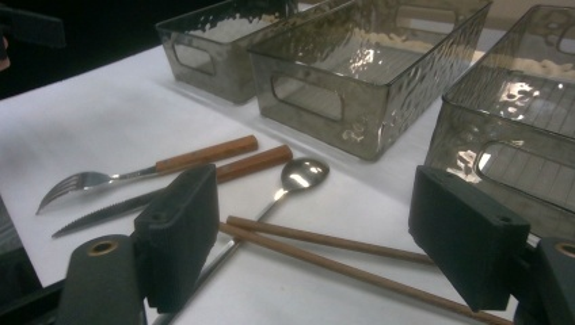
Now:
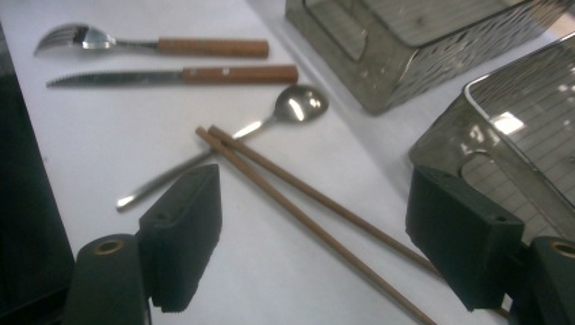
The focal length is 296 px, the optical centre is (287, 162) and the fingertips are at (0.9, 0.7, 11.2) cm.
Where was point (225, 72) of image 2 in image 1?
[225, 169]
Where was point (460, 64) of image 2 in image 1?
[423, 98]
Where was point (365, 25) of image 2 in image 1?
[335, 88]
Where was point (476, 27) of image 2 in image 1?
[423, 62]
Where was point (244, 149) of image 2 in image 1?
[268, 227]
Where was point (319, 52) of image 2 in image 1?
[301, 130]
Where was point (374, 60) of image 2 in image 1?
[355, 113]
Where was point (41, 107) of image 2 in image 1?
[47, 259]
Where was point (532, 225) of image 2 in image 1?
out of view
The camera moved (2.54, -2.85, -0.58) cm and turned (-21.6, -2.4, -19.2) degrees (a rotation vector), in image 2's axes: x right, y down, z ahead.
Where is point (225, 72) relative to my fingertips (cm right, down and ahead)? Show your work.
Same point in image 1: (225, 169)
Lens distortion: small
Without the rotation = (225, 169) rotated by (21.6, 2.4, 19.2) degrees = (254, 34)
Shift in y = 34 - 72 = -38 px
Pixels from centre = 34 - 162 = -128 px
Depth = (focal length * move down - pixels from centre * move ahead) / shift = (296 * (-2.85) - (-128) * (-0.58)) / (-38) = (-843.6 - 74.24) / (-38) = -917.84 / (-38) = 24.2 cm
Right of the camera = (x - centre x) * depth / focal length = (225 - 287) * 24.2 / 296 = -5.1 cm
Down from the camera = (y - centre y) * depth / focal length = (72 - 162) * 24.2 / 296 = -7.4 cm
From the fingertips = (right, down, depth) - fingertips = (-5.1, -7.4, 24.2) - (0.9, 0.7, 11.2) = (-6.0, -8.1, 13.0) cm
Between the fingers? no
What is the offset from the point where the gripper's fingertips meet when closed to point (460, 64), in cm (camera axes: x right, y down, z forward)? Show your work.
Same point in image 1: (423, 98)
Lens distortion: small
Without the rotation = (423, 98) rotated by (21.6, 2.4, 19.2) degrees = (495, 27)
Shift in y = 27 - 64 = -37 px
Pixels from centre = 27 - 162 = -135 px
Depth = (focal length * move down - pixels from centre * move ahead) / shift = (296 * (-2.85) - (-135) * (-0.58)) / (-37) = (-843.6 - 78.3) / (-37) = -921.9 / (-37) = 24.9 cm
Right of the camera ≈ 14.7 cm
Down from the camera ≈ -8.4 cm
From the fingertips = (right, down, depth) - fingertips = (14.7, -8.4, 24.9) - (0.9, 0.7, 11.2) = (13.8, -9.1, 13.7) cm
Between the fingers? no
